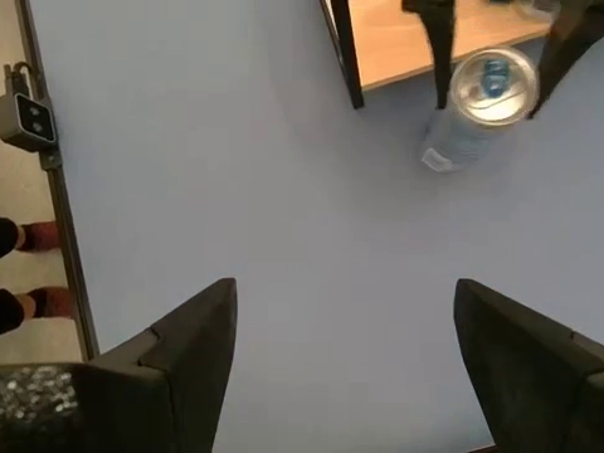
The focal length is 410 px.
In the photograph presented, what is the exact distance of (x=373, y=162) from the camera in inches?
15.97

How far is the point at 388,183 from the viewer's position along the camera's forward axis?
40.2 cm

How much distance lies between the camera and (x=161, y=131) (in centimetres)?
43.6

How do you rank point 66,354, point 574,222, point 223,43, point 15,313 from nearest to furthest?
point 574,222
point 223,43
point 15,313
point 66,354

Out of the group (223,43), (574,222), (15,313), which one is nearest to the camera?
(574,222)

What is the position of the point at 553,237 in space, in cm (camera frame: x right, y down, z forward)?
(23.8, 1.0, 37.7)

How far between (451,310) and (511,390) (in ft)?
1.052

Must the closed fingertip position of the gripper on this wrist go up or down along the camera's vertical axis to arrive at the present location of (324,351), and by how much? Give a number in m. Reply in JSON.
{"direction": "down", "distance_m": 0.101}

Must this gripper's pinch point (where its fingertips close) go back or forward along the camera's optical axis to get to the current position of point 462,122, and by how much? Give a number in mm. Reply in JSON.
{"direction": "forward", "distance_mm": 152}

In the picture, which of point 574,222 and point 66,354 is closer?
point 574,222

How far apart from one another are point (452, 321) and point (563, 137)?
208 mm

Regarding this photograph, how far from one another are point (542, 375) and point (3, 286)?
67.90 inches

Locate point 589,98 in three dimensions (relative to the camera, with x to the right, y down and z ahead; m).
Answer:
(0.281, -0.125, 0.388)

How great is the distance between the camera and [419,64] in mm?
365

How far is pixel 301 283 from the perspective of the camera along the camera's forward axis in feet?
1.312

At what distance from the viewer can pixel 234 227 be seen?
0.414 meters

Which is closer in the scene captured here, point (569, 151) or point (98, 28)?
point (569, 151)

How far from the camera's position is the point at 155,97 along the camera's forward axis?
44.1 centimetres

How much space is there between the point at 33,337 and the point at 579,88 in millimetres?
1597

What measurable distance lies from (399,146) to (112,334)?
0.348 meters

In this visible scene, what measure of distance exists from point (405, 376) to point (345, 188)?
190mm

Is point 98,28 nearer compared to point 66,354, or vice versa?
point 98,28

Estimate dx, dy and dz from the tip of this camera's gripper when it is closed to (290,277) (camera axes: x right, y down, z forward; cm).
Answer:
(-2.4, 3.1, 29.3)

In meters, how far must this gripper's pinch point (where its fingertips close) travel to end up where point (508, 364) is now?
0.042

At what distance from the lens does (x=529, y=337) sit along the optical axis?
0.074m

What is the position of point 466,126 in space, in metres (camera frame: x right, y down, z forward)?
(0.107, -0.065, 0.261)

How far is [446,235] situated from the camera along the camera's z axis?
389 millimetres
